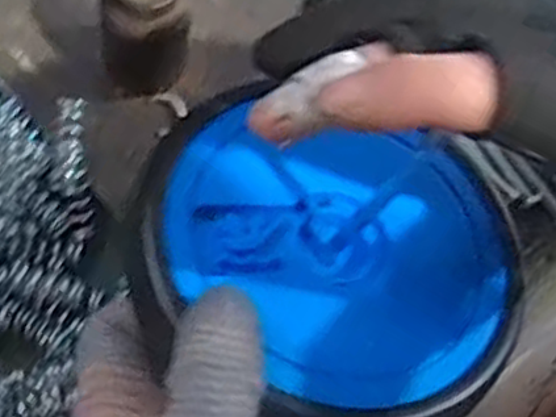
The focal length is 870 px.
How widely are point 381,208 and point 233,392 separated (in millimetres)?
95

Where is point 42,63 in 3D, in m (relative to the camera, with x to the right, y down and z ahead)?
(-0.112, -0.069, 0.411)

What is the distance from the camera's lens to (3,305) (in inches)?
14.78

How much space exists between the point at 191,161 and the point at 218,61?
14.7 cm

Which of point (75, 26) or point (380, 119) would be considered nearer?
point (380, 119)

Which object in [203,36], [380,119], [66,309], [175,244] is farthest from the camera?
[203,36]

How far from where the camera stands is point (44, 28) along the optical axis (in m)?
0.417

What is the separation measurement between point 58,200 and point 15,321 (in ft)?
0.192

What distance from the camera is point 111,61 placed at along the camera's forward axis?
1.348ft

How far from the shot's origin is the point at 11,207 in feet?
1.245

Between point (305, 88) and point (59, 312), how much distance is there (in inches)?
8.10

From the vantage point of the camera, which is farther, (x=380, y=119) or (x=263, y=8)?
(x=263, y=8)

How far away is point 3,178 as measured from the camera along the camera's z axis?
37.9 cm

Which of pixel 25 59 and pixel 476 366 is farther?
pixel 25 59

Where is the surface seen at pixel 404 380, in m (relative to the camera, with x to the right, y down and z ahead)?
(0.039, 0.053, 0.270)

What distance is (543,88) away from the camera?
0.210m

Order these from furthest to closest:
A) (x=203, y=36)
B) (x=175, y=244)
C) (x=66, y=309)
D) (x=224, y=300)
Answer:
(x=203, y=36) → (x=66, y=309) → (x=175, y=244) → (x=224, y=300)

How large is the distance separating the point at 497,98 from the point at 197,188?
0.371 ft

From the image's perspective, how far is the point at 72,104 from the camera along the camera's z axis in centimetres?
39.7

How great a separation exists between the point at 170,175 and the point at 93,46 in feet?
0.497

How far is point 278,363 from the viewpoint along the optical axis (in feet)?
0.851

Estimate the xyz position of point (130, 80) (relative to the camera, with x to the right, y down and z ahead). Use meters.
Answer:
(-0.070, -0.060, 0.412)

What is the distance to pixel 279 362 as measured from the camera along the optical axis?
0.260 meters
